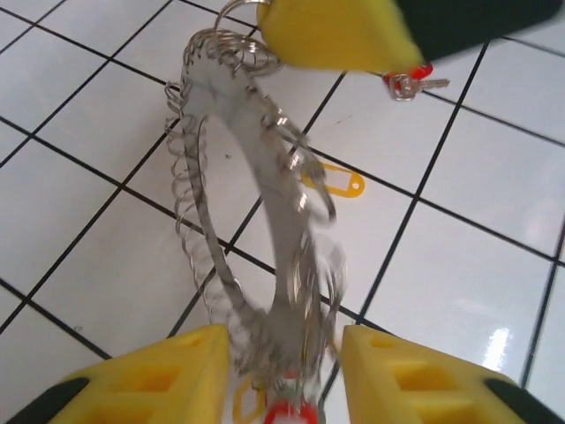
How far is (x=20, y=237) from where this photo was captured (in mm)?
254

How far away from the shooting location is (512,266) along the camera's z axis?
23.5cm

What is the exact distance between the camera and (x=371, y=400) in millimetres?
68

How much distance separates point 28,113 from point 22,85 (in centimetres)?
3.6

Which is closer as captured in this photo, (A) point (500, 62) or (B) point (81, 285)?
(B) point (81, 285)

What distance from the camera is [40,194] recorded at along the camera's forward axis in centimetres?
26.7

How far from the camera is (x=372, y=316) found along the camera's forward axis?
224 mm

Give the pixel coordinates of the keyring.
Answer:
(280,238)

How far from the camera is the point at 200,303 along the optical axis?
0.757 ft

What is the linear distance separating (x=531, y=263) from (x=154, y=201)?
0.270 metres

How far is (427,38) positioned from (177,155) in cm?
23.2

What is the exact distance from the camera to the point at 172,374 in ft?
0.229

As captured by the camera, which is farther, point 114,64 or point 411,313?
point 114,64

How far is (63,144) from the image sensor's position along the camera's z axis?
28.6 cm

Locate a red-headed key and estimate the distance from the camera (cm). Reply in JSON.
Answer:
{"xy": [415, 81], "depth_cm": 30.0}

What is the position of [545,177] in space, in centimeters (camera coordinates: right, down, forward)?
(20.0, -2.8, 26.2)

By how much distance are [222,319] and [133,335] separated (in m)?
0.057

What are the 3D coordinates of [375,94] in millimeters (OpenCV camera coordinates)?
(81, -102, 299)

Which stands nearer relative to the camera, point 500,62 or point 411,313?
point 411,313

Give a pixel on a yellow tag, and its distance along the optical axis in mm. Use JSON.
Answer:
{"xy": [340, 184], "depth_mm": 262}
